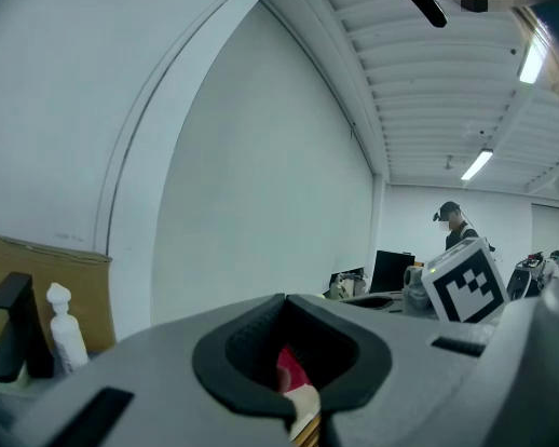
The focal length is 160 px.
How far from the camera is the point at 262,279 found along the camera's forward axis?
35.77 inches

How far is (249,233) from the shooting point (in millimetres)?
798

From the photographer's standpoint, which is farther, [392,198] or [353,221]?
[392,198]

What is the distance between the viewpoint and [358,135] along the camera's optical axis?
212.3cm

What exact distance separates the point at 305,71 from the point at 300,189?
1.00 metres

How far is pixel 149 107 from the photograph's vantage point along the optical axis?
10.04 inches

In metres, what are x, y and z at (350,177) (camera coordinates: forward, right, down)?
(1.958, 0.921, -0.597)

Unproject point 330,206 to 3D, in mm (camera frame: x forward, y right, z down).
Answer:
(1534, 501, -163)

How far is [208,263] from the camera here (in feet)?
2.11

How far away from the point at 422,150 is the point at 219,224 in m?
3.80

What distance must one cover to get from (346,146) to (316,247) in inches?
52.67

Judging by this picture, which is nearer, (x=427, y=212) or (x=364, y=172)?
(x=364, y=172)

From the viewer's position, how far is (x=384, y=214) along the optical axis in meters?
3.72

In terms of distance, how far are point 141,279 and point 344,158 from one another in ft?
6.62

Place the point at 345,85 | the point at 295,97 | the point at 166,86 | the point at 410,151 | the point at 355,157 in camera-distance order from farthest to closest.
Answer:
the point at 410,151
the point at 355,157
the point at 345,85
the point at 295,97
the point at 166,86

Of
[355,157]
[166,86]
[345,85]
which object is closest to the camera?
[166,86]

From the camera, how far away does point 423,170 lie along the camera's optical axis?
302.8 centimetres

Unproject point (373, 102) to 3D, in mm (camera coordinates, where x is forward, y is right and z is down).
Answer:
(1706, 1297, -1678)

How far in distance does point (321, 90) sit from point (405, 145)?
2.41 m

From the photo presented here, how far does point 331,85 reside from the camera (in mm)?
1307

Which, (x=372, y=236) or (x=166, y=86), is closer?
(x=166, y=86)

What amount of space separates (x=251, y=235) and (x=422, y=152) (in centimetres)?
374.9

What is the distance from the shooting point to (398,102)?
1.57 m
